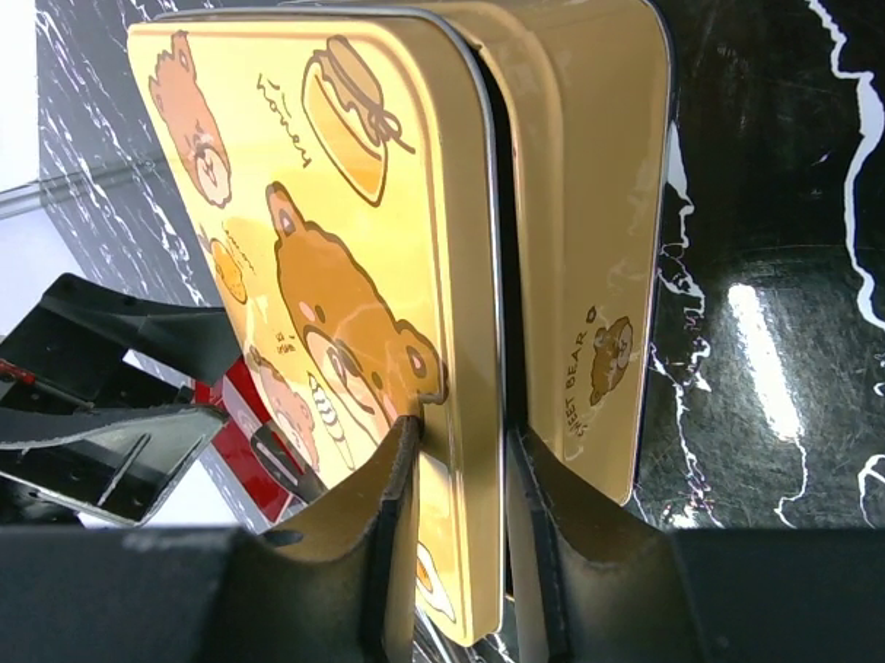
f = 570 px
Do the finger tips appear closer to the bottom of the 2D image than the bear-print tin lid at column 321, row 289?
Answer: Yes.
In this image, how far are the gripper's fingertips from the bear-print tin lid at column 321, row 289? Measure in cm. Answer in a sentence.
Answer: The separation between the fingertips and the bear-print tin lid at column 321, row 289 measures 5.6 centimeters.
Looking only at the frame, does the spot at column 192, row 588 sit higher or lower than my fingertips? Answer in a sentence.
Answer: The spot at column 192, row 588 is lower in the frame.
